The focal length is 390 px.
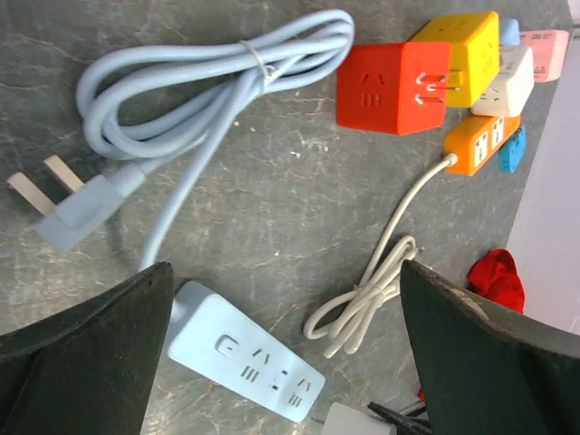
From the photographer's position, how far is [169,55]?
181 mm

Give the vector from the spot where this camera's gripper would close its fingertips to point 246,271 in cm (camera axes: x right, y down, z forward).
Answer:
(-2.9, 1.9, 12.9)

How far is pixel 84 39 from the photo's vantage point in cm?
17.2

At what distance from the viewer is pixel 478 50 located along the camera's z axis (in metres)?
0.320

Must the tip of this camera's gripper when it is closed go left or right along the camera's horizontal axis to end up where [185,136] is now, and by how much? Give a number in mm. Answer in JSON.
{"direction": "left", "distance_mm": 48}

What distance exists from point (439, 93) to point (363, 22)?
0.265ft

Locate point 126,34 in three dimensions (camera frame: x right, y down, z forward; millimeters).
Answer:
(-77, -86, 184)

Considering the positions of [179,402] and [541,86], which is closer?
[179,402]

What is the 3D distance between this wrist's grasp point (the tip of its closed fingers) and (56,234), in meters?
0.093

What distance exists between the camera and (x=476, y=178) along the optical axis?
0.555m

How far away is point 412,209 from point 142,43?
33.2 cm

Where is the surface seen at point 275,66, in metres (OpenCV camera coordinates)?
(-0.008, -0.081, 0.210)

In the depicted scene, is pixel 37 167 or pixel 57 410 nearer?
pixel 57 410

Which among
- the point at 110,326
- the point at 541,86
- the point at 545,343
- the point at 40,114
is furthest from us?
the point at 541,86

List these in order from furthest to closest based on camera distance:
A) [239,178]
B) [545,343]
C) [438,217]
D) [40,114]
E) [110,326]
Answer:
[438,217] → [239,178] → [40,114] → [110,326] → [545,343]

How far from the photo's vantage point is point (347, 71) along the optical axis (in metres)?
0.285

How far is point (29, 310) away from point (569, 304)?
2.734 ft

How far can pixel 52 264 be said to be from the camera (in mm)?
185

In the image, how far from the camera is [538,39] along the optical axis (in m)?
0.475

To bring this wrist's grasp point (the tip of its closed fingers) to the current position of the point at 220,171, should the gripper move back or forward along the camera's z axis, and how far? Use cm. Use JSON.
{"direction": "forward", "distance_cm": 9.2}

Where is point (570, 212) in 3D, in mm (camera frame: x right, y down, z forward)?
(526, -9, 728)

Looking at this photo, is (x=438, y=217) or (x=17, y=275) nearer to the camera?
(x=17, y=275)

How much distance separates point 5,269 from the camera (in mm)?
172

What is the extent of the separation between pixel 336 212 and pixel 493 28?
206mm

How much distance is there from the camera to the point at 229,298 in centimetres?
27.3

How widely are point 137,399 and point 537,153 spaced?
87.2cm

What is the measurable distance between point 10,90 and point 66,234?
0.208 ft
